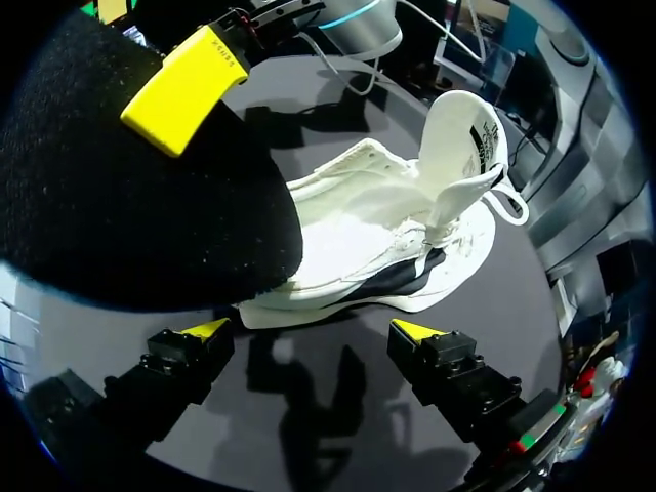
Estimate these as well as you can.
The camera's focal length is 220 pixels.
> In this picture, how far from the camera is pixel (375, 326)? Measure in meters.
Roughly 0.18 meters from the viewpoint.
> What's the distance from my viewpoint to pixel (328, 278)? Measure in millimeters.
It's roughly 113 millimeters from the lens.
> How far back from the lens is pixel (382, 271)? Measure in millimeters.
It's 118 millimeters away.
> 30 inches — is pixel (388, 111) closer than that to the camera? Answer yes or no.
yes
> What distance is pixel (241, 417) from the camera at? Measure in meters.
0.14 meters.
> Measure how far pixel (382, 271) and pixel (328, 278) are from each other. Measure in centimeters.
Just about 3 centimeters.
